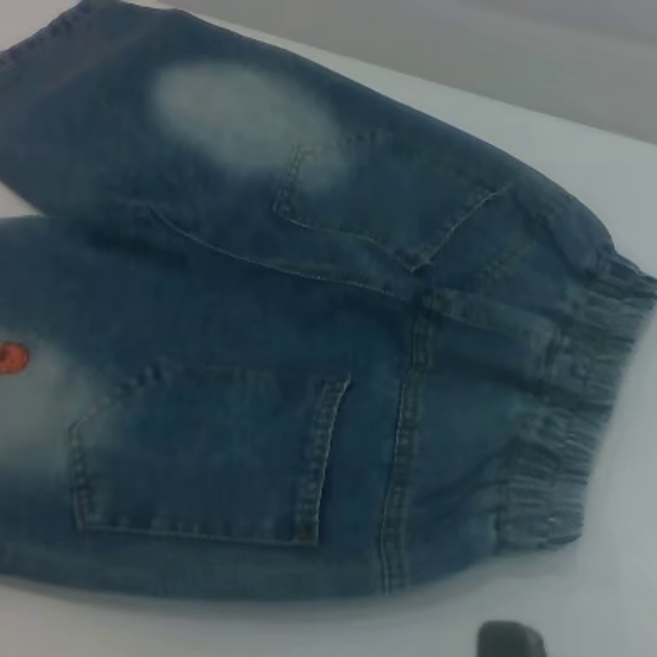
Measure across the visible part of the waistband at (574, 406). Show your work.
Physical size ~ 4.0 cm
Endpoints: (540, 395), (608, 418)
Size in pixels = sqrt((608 - 540)**2 + (418 - 395)**2) = 72 px
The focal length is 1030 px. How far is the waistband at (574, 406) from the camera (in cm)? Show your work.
Depth = focal length * physical size / size in pixels = 1030 * 4.0 / 72 = 57.2 cm
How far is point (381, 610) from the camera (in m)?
0.514
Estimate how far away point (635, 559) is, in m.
0.537
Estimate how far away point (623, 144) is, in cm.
75.7
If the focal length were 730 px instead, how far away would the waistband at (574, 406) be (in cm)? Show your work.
Depth = focal length * physical size / size in pixels = 730 * 4.0 / 72 = 40.6 cm
